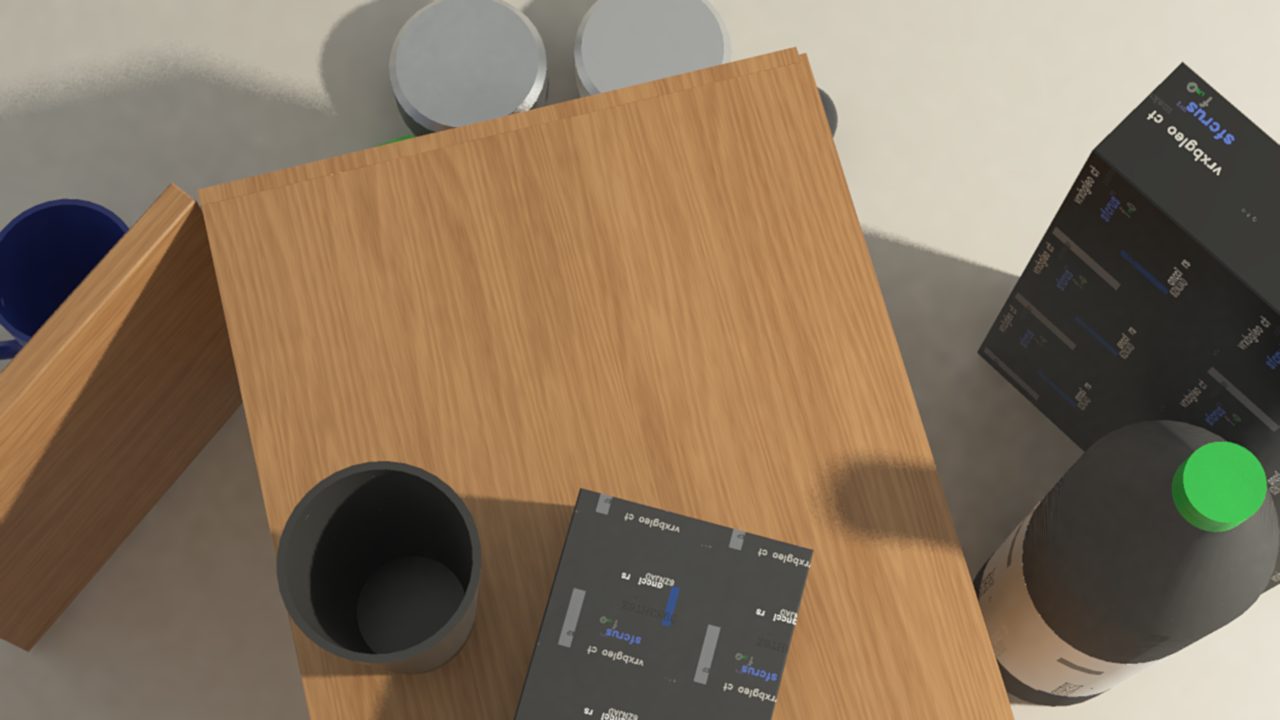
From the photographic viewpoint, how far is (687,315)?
81.9 cm

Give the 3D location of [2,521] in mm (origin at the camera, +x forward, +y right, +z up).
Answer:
(871, -282, -71)

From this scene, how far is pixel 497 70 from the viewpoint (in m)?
1.058

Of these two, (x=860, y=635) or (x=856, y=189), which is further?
(x=856, y=189)

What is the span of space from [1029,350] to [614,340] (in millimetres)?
269

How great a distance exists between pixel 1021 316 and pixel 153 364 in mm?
415

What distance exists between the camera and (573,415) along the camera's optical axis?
2.645ft

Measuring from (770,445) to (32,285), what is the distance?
1.380ft

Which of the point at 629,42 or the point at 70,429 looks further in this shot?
the point at 629,42

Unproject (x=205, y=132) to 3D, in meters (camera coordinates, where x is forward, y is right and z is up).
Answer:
(1.085, -0.239, 0.125)

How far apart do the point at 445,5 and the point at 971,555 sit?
0.406 meters

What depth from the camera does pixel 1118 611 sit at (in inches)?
30.40

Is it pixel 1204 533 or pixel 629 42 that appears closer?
pixel 1204 533

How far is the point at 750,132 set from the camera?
84.2 centimetres

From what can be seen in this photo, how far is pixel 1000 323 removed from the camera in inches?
39.08

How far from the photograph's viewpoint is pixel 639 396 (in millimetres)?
809

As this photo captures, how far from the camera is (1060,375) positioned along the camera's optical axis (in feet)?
3.220
